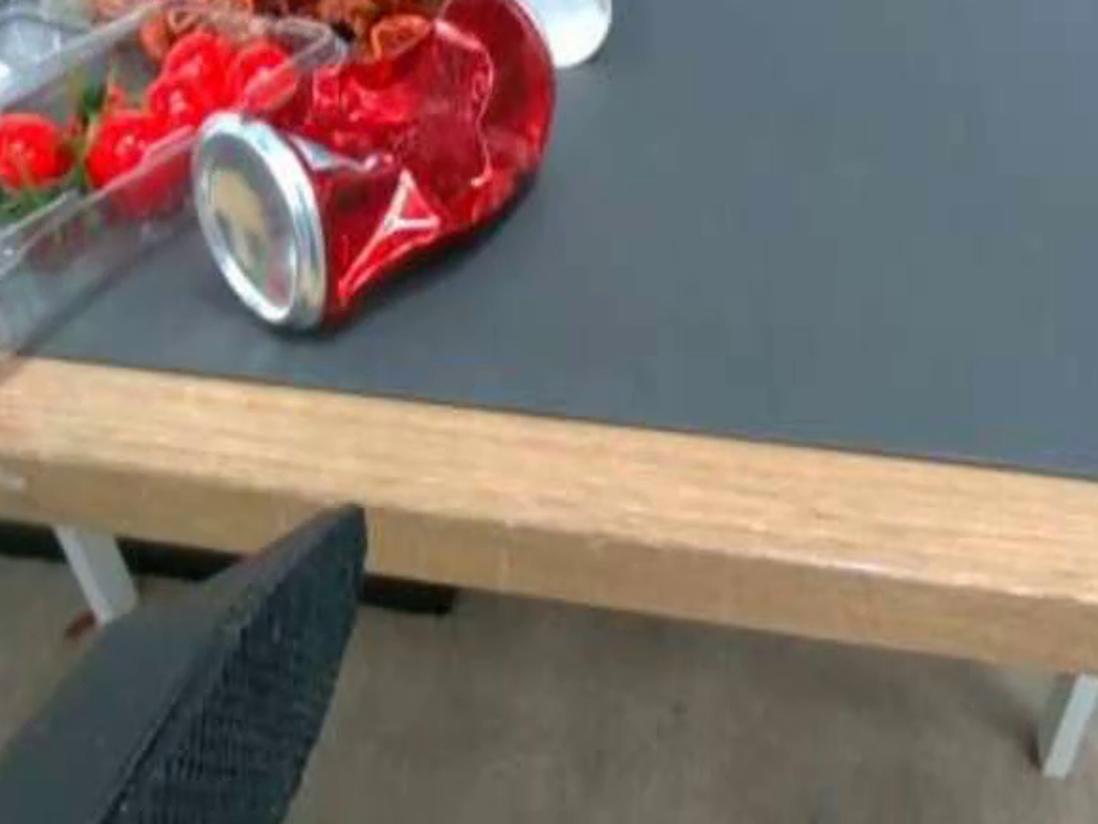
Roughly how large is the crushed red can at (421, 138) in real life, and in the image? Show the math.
Physical size ≈ 12.7 cm
Edge pixels: (212, 253), (552, 68)
Apparent size = sqrt((552 - 212)^2 + (253 - 68)^2) = 387 px
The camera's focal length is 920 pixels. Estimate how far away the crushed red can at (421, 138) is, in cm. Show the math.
Distance from the camera = focal length * physical size / apparent size = 920 * 12.7 / 387 = 30.2 cm
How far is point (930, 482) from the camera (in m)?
0.242
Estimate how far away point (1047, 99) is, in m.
0.403
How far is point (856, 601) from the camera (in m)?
0.223
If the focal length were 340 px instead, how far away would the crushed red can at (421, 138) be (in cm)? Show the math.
Distance from the camera = focal length * physical size / apparent size = 340 * 12.7 / 387 = 11.2 cm
